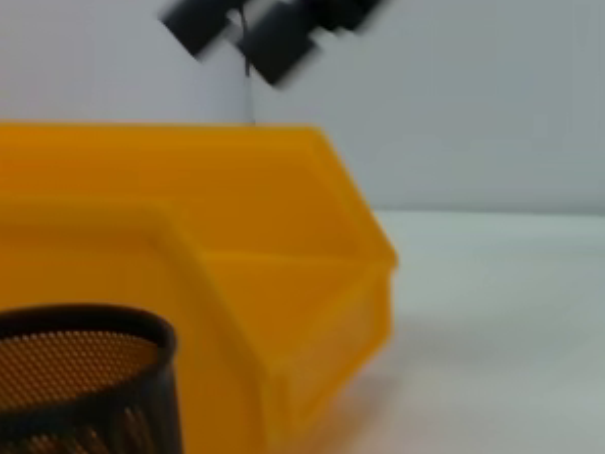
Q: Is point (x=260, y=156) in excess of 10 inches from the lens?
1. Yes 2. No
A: 1
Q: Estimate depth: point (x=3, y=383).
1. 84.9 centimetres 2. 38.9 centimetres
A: 2
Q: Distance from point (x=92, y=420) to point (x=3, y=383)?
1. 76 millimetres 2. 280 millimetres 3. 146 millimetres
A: 1
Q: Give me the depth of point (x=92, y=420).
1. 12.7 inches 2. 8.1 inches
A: 1
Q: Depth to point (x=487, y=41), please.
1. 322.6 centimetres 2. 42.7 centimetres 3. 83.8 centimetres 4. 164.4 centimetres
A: 3
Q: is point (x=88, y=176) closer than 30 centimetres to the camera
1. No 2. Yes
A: 1
